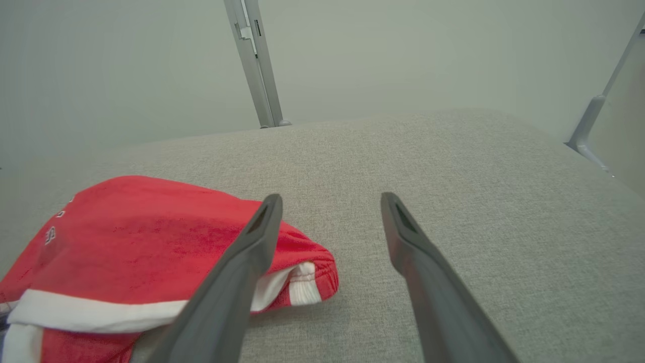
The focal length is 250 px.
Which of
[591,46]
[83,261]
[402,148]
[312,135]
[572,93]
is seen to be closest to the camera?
[83,261]

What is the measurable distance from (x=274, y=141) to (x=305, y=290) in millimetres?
280

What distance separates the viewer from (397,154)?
31.9 cm

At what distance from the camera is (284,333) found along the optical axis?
16.9cm

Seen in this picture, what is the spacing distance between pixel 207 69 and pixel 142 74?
178 millimetres

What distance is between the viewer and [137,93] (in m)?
0.673

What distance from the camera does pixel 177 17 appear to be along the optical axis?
57.0 centimetres

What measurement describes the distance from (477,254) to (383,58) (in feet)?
1.923

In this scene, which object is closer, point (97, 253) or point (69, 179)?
point (97, 253)

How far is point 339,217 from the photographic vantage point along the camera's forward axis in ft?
0.790

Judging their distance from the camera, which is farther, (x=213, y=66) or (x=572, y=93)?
(x=572, y=93)

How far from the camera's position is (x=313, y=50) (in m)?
0.631

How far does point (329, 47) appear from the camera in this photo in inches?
24.73

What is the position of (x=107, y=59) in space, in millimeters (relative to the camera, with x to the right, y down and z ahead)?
(-556, -315, 617)

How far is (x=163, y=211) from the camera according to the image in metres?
0.167

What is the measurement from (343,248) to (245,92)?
0.604 metres

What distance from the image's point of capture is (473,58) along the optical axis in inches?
25.27

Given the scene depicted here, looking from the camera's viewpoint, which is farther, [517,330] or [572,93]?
[572,93]

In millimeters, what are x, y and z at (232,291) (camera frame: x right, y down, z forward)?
(-24, 29, 65)

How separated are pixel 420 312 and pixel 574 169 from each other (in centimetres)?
33.4

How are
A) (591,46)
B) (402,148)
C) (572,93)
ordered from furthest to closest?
(572,93) > (591,46) > (402,148)

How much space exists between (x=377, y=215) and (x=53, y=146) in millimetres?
1068

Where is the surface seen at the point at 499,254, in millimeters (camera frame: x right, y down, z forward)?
(142, 59, 196)
